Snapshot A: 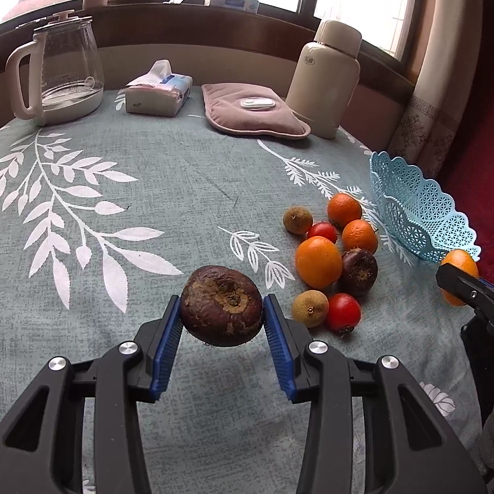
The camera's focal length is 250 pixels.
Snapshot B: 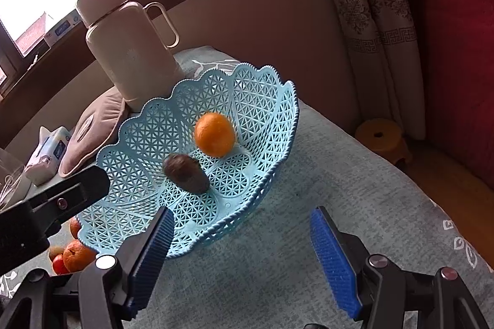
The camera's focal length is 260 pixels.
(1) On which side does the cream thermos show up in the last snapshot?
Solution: left
